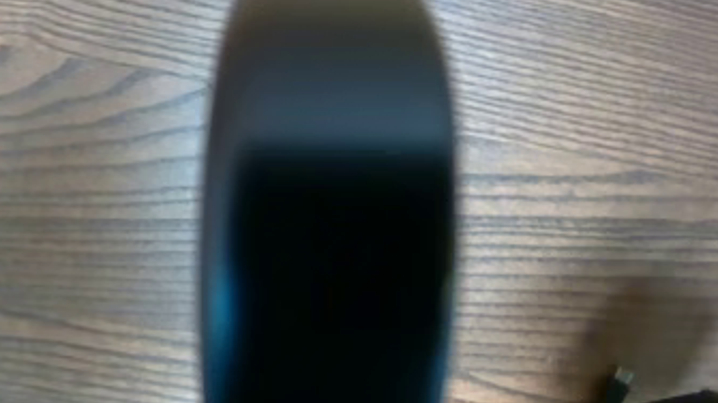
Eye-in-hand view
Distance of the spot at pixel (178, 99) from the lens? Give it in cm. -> approximately 32.6 centimetres
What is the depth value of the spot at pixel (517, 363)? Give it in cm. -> approximately 37.8 centimetres
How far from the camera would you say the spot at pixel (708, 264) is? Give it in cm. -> approximately 40.5 centimetres
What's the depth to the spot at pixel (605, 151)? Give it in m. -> approximately 0.386 metres
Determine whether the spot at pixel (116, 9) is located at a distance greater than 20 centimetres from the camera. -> yes
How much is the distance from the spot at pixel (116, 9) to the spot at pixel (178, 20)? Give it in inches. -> approximately 1.1 inches
